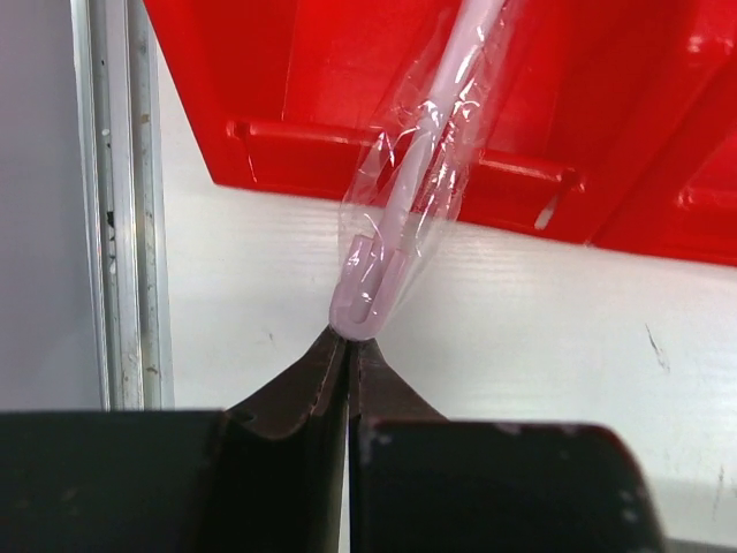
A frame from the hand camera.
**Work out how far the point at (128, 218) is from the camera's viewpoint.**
Roughly 20.2 cm.

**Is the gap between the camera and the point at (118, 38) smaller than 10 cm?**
no

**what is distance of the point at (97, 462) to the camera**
Around 3.1 cm.

